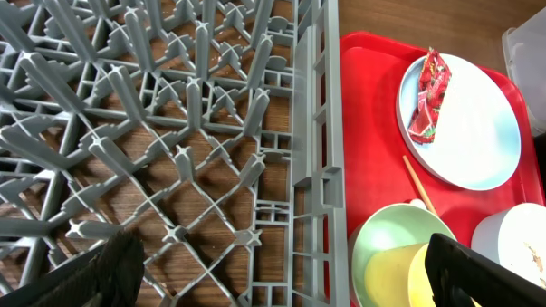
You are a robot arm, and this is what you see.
**Question:** Taking the plate at pixel (470, 157) as the fixed target, in which direction, right or left, must the red tray at pixel (378, 58) travel within the frame?
**Answer:** right

**Question:** If the gripper moves 20 centimeters straight forward, do its fingertips overshoot the position level with the plate at pixel (470, 157)? Yes or no?
**Answer:** no

**Question:** Which vertical direction in the image is the red tray at pixel (378, 58) from the plate at pixel (470, 157)? Answer up or down.
**Answer:** up

